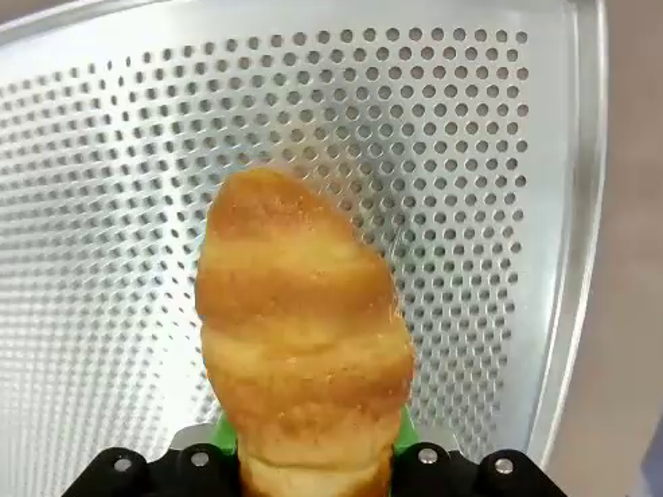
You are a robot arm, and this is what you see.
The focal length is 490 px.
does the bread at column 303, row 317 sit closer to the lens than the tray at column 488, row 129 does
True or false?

True.

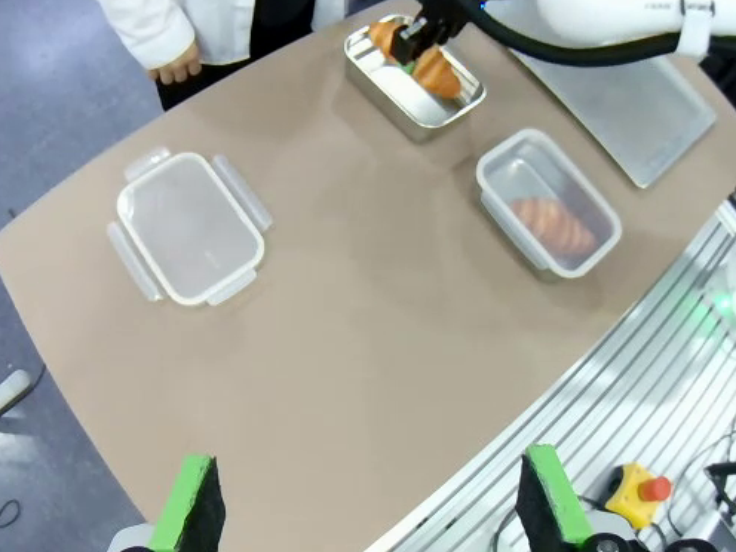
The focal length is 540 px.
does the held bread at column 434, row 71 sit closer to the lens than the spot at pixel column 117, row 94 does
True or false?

True.

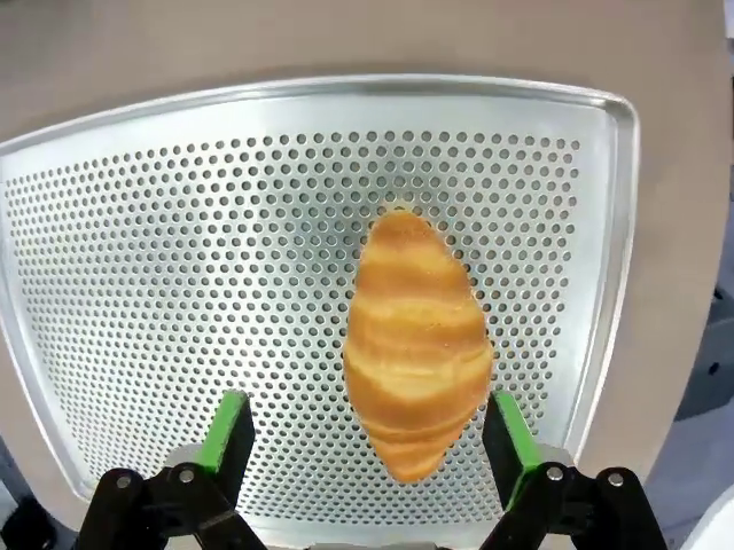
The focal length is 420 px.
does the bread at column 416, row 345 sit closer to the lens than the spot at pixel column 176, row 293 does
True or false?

True.

